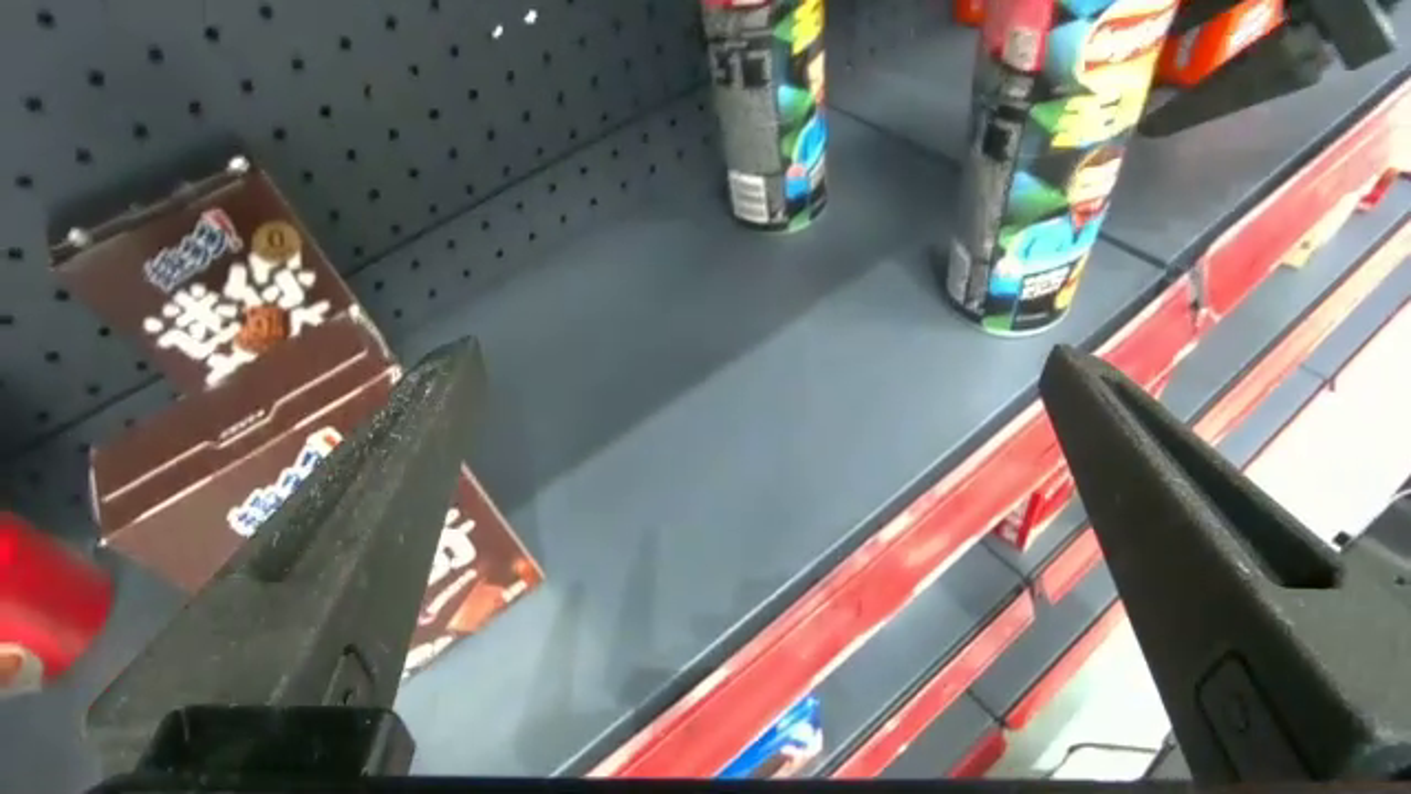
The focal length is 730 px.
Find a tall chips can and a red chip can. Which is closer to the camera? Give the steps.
Tall chips can: pixel (790, 135), depth ≈ 41.0 cm
Red chip can: pixel (56, 587), depth ≈ 32.4 cm
Compare the depths: 32.4 < 41.0
Closer: red chip can
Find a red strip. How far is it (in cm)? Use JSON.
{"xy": [949, 684], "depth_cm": 69.3}
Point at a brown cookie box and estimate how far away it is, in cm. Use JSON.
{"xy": [203, 274], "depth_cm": 31.9}
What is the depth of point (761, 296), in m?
0.434
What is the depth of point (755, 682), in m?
0.309
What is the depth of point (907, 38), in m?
0.613
